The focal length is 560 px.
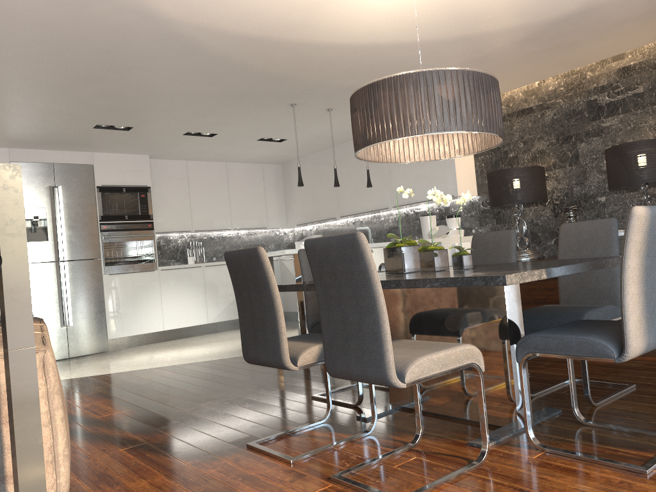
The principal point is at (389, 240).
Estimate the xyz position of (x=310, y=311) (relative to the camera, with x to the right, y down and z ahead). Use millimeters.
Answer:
(-514, 455, 3633)

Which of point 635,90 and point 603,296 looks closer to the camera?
point 603,296

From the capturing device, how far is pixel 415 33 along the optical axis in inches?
166

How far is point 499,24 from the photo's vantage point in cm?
418

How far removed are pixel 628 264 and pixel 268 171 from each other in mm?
7599

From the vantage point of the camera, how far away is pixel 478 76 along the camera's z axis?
2.71 meters

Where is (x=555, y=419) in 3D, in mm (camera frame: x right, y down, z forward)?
(802, 870, 2732)

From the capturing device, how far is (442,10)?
3.86 m

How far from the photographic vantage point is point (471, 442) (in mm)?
2489

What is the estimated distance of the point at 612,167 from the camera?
485 centimetres

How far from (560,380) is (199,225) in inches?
242

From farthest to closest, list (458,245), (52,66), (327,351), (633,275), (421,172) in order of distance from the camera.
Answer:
(421,172), (458,245), (52,66), (327,351), (633,275)

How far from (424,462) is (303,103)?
428 cm

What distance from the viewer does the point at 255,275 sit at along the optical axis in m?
2.55

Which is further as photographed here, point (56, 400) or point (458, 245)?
point (458, 245)

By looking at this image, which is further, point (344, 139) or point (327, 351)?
point (344, 139)

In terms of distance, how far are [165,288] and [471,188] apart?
13.9 feet

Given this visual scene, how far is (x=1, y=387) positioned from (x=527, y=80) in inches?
201

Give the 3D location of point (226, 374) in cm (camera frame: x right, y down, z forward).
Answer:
(-138, 113, 474)

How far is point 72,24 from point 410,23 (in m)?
2.20

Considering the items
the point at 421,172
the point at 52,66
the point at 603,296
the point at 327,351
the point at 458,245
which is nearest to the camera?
the point at 327,351

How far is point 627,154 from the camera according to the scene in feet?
15.4

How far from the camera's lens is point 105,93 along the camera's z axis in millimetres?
4912
